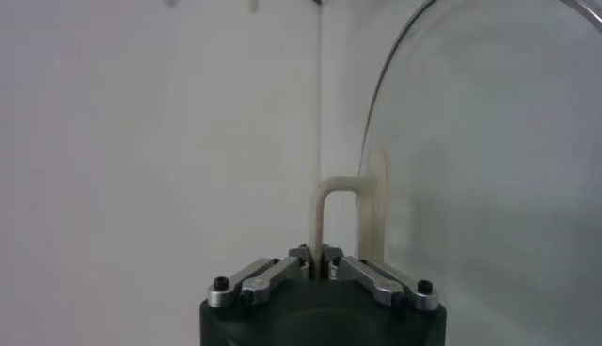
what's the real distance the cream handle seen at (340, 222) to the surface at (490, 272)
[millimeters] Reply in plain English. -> The cream handle seen at (340, 222) and the surface at (490, 272) sit about 294 millimeters from each other.
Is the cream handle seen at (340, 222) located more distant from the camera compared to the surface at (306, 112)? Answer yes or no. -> No.
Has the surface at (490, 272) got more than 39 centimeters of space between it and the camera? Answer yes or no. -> No.
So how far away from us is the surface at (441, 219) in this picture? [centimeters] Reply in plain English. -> The surface at (441, 219) has a depth from the camera of 22.5 centimeters.
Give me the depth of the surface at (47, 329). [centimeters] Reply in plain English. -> Measured from the camera, the surface at (47, 329) is 50.4 centimeters away.
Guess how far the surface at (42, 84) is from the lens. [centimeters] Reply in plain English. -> Seen from the camera, the surface at (42, 84) lies at a depth of 50.9 centimeters.
